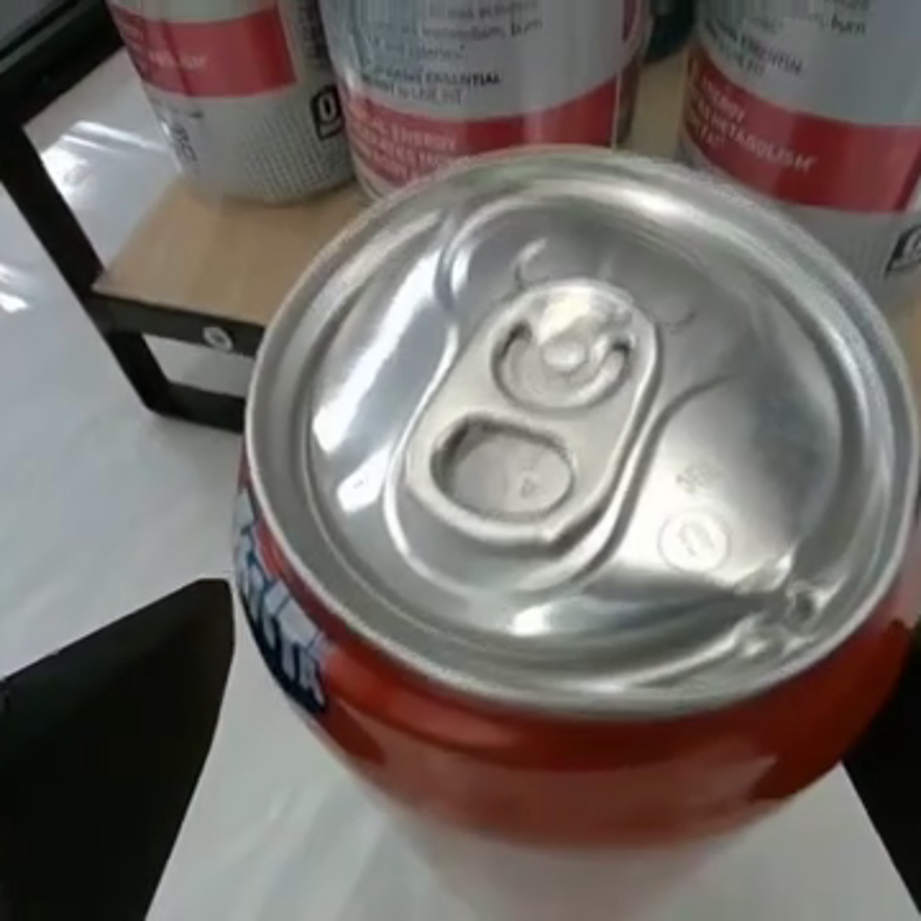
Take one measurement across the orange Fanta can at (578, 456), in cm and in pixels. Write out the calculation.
Real size ≈ 6.1 cm
Opposite edges: (578, 149), (578, 845)
Size in the image = 845 − 149 = 696 px
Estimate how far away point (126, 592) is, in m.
0.200
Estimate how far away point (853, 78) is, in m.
0.120
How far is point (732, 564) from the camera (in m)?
0.063
